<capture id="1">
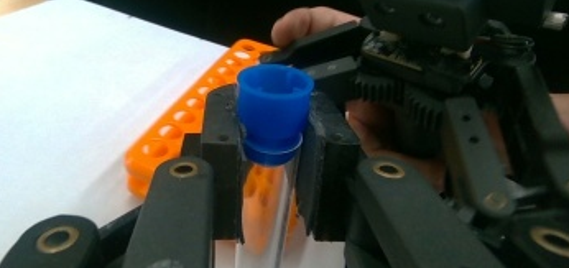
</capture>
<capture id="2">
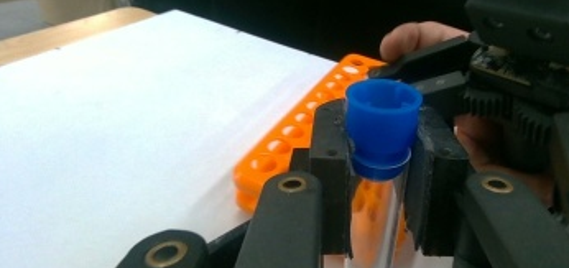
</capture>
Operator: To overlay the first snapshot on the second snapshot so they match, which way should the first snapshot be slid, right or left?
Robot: Right.
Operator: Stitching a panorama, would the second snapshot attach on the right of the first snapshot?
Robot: No.
